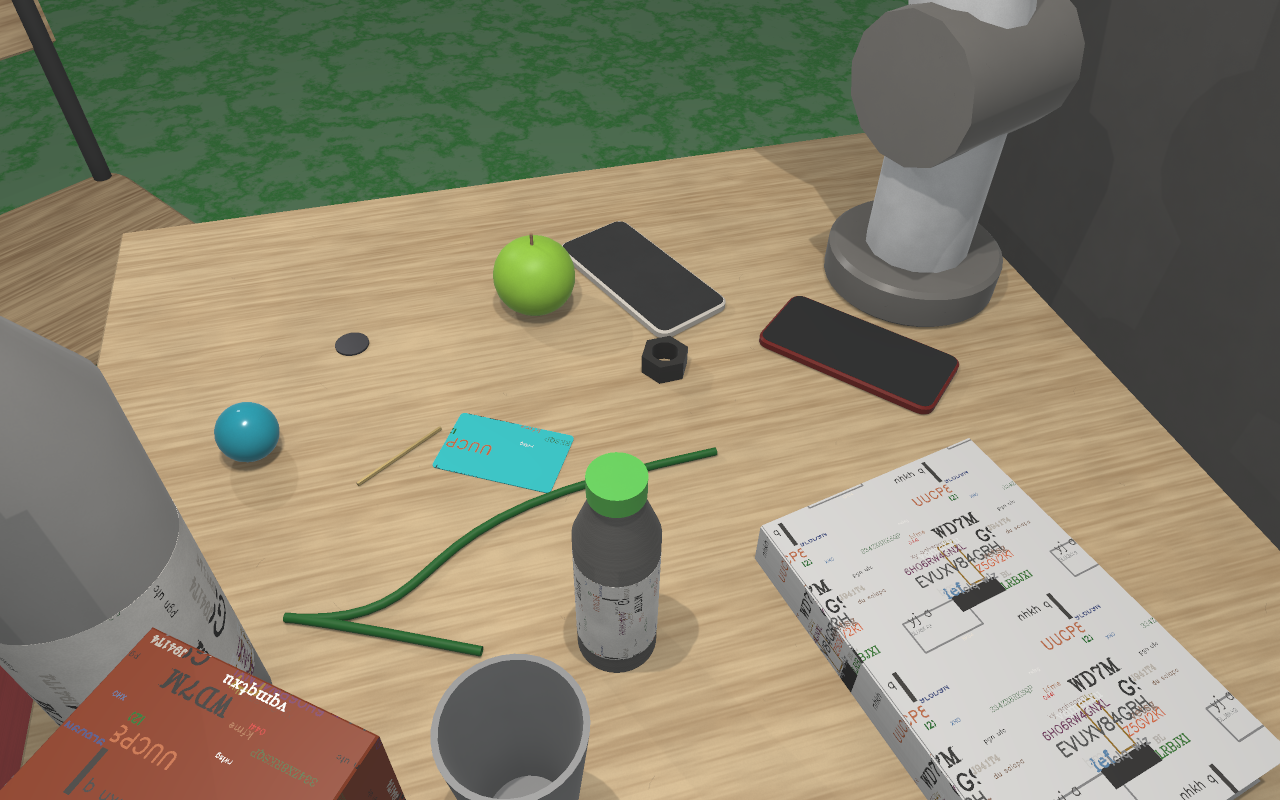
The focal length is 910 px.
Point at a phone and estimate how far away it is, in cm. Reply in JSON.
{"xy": [860, 354], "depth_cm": 70.1}
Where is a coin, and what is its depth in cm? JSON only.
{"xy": [352, 344], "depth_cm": 70.8}
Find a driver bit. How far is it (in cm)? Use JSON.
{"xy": [398, 456], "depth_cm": 62.7}
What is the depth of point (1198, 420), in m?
0.763
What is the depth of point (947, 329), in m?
0.737
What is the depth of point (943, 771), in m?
0.449
